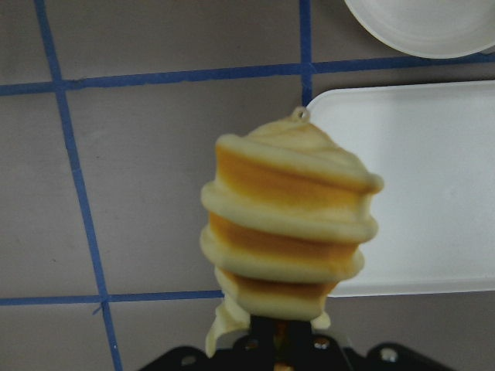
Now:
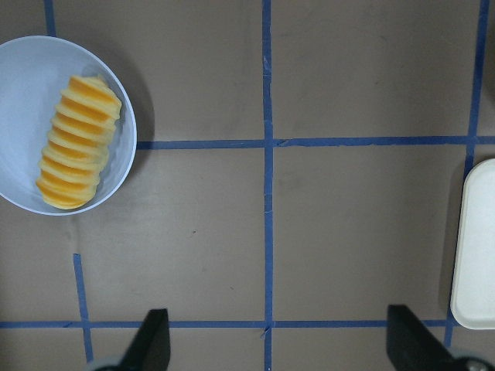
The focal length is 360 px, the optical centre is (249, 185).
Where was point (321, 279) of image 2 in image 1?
[153, 245]
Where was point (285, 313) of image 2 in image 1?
[120, 286]
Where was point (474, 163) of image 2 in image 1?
[313, 97]
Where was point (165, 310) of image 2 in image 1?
on the gripper
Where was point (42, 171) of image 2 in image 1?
out of view
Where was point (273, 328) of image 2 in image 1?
[110, 303]
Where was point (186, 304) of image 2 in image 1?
[7, 279]
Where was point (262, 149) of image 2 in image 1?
[52, 94]
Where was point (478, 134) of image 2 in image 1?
[314, 60]
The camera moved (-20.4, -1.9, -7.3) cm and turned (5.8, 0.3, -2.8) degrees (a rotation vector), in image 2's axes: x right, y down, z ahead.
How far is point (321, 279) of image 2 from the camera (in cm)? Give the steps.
In image 1: (153, 245)
Lens distortion: small
Without the rotation = (153, 245) rotated by (-5.8, -0.3, 2.8) degrees = (145, 278)
Disparity in x = 145 - 321 = -176 px
Pixels from centre = 145 - 249 = -104 px
Depth = (focal length · move right - pixels from centre · move ahead) / disparity = (360 · (-20.4) - (-104) · (-7.3)) / (-176) = (-7344 - 759.2) / (-176) = -8103.2 / (-176) = 46.0 cm
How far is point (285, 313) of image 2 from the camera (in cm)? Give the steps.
In image 1: (120, 286)
Lens distortion: small
Without the rotation = (120, 286) rotated by (-5.8, -0.3, 2.8) degrees = (108, 320)
Disparity in x = 108 - 285 = -177 px
Pixels from centre = 108 - 249 = -141 px
Depth = (focal length · move right - pixels from centre · move ahead) / disparity = (360 · (-20.4) - (-141) · (-7.3)) / (-177) = (-7344 - 1029.3) / (-177) = -8373.3 / (-177) = 47.3 cm
